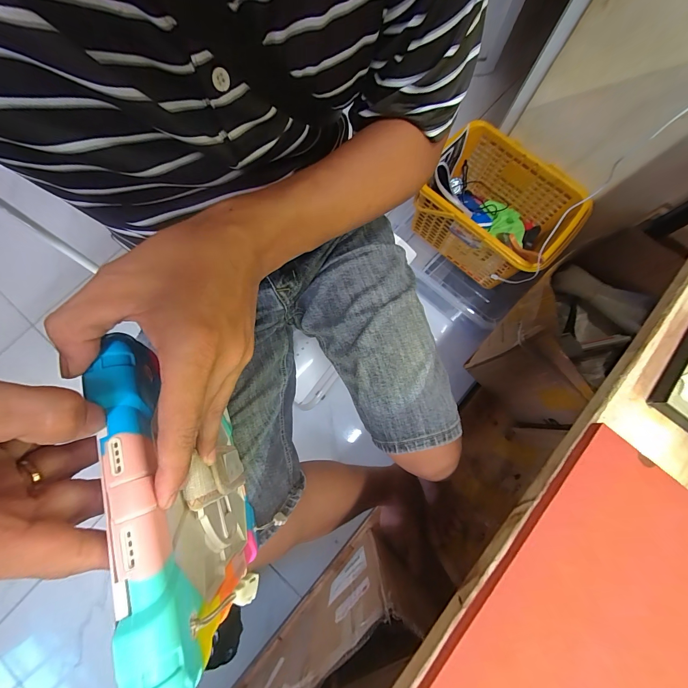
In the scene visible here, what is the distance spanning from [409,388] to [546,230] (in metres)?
0.701

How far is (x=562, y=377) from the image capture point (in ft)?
1.945

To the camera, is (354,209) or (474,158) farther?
(474,158)

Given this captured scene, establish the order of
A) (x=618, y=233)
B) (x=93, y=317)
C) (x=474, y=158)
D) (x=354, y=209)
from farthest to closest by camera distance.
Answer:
1. (x=474, y=158)
2. (x=618, y=233)
3. (x=354, y=209)
4. (x=93, y=317)

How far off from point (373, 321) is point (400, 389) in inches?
3.43

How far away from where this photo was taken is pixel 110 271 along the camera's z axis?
154 mm

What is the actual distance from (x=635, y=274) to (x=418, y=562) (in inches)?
30.35

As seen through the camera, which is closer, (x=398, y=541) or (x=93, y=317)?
(x=93, y=317)

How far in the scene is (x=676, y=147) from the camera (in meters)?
0.552

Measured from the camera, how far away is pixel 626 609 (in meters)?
0.210

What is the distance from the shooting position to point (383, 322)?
14.69 inches

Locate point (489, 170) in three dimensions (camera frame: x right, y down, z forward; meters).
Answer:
(0.375, -0.447, 0.795)

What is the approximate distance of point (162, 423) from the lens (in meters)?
0.152

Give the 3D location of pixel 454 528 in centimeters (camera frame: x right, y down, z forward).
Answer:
(25.1, 42.0, 70.1)

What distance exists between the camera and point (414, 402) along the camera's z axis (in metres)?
0.346

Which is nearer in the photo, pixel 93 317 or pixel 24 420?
pixel 24 420

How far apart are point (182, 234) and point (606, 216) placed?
84.9 cm

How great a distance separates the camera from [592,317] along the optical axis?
2.315 ft

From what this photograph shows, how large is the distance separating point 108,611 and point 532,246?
142.6 cm

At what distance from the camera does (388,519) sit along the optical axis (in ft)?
2.367

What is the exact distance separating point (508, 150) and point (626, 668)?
2.823 ft

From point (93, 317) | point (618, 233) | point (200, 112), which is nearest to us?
point (93, 317)

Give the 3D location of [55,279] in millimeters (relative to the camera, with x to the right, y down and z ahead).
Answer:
(-940, -211, 1005)
